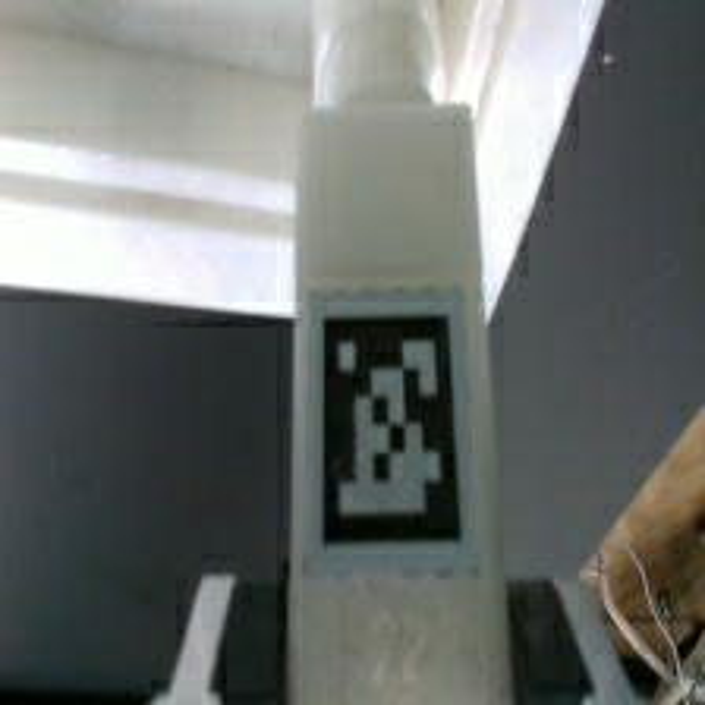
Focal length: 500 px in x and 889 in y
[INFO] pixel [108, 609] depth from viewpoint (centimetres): 33
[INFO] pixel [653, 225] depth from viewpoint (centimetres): 19
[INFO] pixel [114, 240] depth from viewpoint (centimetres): 14
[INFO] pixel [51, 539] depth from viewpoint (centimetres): 29
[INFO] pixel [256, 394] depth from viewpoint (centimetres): 23
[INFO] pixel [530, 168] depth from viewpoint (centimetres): 14
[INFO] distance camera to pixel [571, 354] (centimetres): 23
